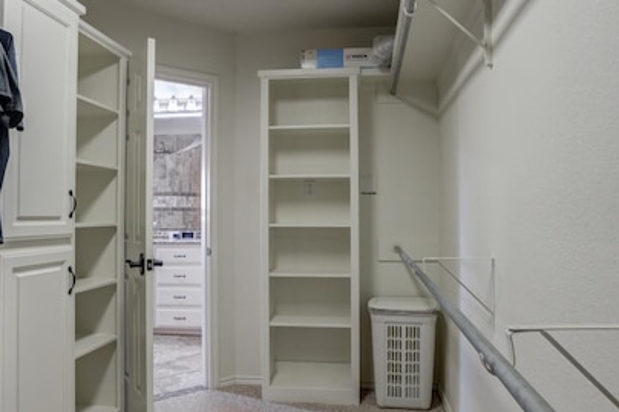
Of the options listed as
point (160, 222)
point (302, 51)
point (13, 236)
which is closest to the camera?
point (13, 236)

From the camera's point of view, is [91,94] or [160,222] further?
[160,222]

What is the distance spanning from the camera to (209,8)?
2.88 metres

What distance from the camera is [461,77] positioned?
2146 millimetres

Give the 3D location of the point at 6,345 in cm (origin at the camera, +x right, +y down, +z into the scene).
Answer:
(-109, 50, 158)

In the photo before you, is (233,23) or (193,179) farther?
(193,179)

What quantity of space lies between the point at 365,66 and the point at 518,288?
6.34ft

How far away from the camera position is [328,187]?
10.3ft

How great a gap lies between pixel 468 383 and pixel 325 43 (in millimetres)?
2445

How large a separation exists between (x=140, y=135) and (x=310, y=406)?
193cm

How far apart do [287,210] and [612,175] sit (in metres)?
2.45

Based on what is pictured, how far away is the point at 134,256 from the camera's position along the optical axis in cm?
238

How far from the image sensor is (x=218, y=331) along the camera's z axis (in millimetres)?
3112

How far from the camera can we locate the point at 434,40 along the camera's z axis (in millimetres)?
2252

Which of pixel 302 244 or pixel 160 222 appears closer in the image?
pixel 302 244

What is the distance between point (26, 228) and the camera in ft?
5.47

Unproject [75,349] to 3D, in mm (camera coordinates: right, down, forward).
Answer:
(-1173, 724, 2195)

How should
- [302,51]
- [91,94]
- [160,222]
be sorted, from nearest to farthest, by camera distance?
[91,94]
[302,51]
[160,222]

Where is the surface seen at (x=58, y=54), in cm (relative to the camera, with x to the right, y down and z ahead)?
(-105, -63, 182)

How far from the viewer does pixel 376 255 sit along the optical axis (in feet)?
10.2

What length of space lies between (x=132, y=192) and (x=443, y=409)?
2.27 m

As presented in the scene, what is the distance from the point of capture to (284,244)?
3.17m

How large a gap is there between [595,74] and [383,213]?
2.25 metres
